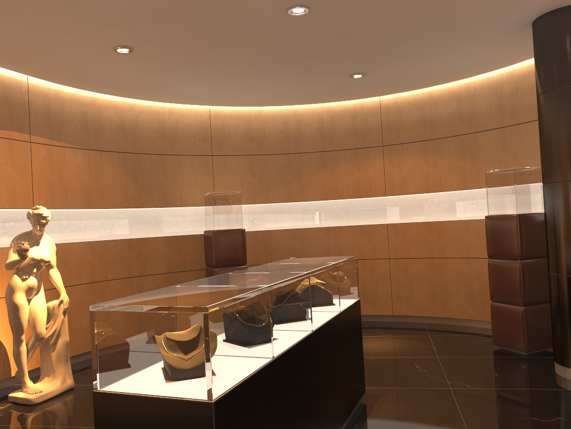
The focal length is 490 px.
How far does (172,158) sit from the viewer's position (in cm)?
704

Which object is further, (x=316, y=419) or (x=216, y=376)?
(x=316, y=419)

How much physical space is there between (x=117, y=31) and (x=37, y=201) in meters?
2.31

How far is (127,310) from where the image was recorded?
2.10 metres

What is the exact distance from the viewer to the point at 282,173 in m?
7.56

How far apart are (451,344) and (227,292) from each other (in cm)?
430

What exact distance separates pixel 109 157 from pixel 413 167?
419cm

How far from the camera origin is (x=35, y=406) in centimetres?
451

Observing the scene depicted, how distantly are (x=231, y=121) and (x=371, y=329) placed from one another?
3644mm

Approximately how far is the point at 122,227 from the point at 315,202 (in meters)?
2.83

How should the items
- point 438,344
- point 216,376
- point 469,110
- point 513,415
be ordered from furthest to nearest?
1. point 469,110
2. point 438,344
3. point 513,415
4. point 216,376

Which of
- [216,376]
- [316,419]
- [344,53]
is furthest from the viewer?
[344,53]

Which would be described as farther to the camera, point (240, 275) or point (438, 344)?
point (438, 344)

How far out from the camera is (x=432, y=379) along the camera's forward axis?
464 cm

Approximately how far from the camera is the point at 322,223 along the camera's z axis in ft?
24.8

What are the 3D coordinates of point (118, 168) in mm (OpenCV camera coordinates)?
(-2204, -600, 6526)

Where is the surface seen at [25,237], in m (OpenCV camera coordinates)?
(-2.49, 0.22, 4.74)

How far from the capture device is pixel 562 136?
4.41 metres

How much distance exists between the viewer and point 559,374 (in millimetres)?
4569

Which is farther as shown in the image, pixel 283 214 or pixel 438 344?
pixel 283 214

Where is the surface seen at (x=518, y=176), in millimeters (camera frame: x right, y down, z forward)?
(2491, -403, 5292)

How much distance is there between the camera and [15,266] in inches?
179

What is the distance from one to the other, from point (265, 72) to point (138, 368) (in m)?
4.38
